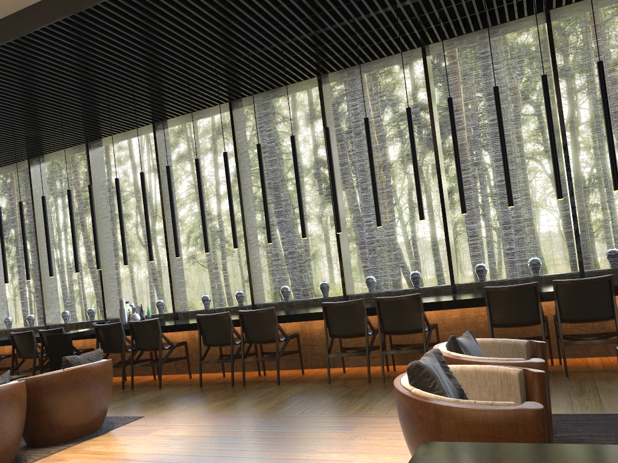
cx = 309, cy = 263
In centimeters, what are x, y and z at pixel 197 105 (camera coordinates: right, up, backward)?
(-172, 244, -825)

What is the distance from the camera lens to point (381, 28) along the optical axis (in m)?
6.45

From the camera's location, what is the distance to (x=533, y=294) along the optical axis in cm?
471

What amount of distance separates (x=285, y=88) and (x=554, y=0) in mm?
3657

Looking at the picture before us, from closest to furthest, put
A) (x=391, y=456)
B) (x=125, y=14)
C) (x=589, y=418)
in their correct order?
(x=391, y=456), (x=589, y=418), (x=125, y=14)

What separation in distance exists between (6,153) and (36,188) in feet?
2.70

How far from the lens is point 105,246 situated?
31.2 feet

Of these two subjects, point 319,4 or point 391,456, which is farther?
point 319,4

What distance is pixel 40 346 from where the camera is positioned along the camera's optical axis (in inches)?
285

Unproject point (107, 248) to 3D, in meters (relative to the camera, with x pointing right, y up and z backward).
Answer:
(-3.60, 0.27, -9.57)

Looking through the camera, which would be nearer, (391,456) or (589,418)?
(391,456)

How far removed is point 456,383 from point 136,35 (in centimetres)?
526

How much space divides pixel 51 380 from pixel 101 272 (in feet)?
18.1

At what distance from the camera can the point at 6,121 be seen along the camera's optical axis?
8005 millimetres

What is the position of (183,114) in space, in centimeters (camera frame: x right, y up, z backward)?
(-202, 238, -856)

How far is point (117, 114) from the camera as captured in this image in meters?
8.26

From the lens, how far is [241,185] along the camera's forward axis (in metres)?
8.18

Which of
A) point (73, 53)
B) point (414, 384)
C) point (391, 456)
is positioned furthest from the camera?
point (73, 53)

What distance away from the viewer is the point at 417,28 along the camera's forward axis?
6.56m

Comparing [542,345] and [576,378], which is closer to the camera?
[542,345]

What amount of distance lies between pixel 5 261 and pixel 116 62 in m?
4.19

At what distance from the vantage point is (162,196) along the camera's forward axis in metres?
8.80

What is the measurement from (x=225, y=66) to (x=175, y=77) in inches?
28.7
